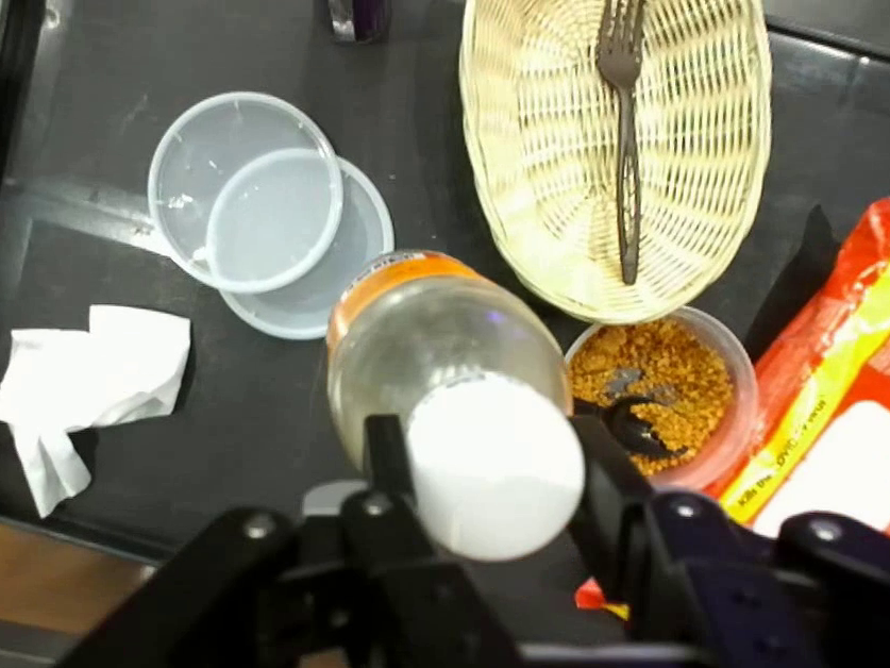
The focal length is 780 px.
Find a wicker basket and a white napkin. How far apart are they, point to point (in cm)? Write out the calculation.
Wicker basket: pixel (540, 104), depth: about 47.0 cm
White napkin: pixel (96, 379), depth: about 50.3 cm
Gap in the image plane: about 32.4 cm
Depth gap = 50.3 - 47.0 = 3.3 cm
Straight-line distance = sqrt(gap in the image plane^2 + depth gap^2) = sqrt(32.4^2 + 3.3^2) = 32.6 cm
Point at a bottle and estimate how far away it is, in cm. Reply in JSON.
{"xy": [441, 349], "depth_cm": 18.4}
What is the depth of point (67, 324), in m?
0.516
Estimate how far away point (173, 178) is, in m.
0.490
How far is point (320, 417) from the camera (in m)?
0.513
